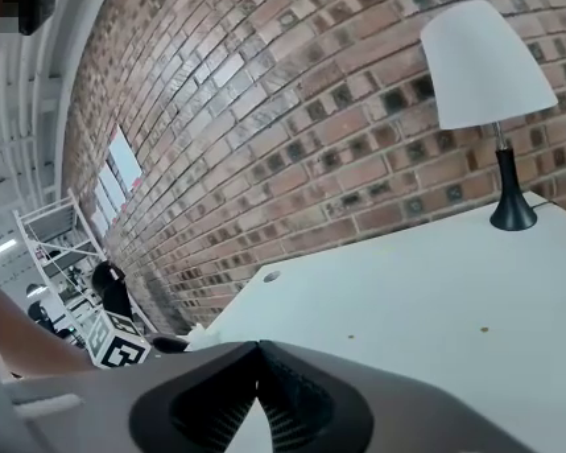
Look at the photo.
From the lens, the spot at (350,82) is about 40.2 cm away.
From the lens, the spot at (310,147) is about 49.7 cm away.
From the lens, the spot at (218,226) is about 73.0 cm away.
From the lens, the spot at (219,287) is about 88.0 cm away.
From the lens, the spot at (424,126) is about 37.9 cm away.
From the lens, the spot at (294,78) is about 44.0 cm away.
